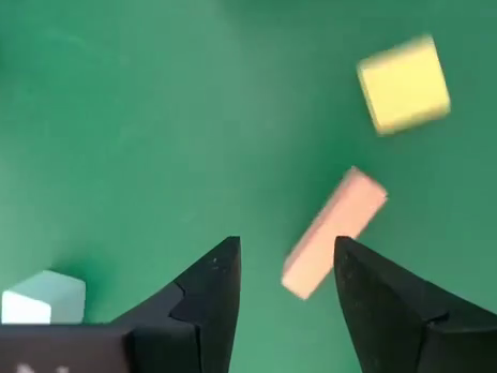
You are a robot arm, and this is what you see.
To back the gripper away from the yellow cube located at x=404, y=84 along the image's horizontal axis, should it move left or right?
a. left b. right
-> a
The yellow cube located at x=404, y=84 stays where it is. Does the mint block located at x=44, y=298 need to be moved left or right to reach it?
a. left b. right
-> b
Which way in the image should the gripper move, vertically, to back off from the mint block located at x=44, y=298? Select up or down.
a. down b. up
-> b
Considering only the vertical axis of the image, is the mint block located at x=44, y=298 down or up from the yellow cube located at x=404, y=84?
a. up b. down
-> b
